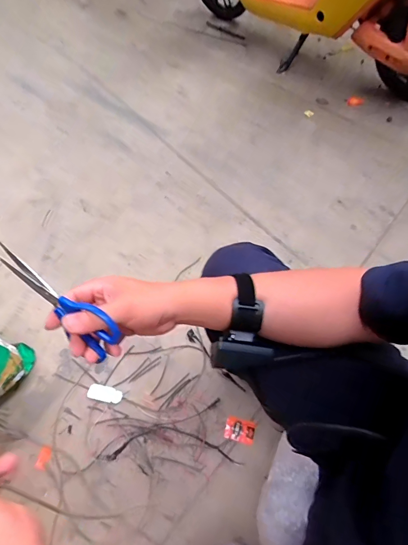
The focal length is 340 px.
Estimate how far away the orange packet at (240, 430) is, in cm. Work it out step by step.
Endpoints: (225, 426), (254, 435)
Real size ≈ 7.5 cm
Size in pixels = √((254 - 225)² + (435 - 426)²) = 30 px
Distance = focal length · real size / size in pixels = 340 · 7.5 / 30 = 85.0 cm
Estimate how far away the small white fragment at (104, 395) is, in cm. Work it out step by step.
Endpoints: (87, 390), (122, 397)
Real size ≈ 9.3 cm
Size in pixels = √((122 - 87)² + (397 - 390)²) = 36 px
Distance = focal length · real size / size in pixels = 340 · 9.3 / 36 = 87.8 cm
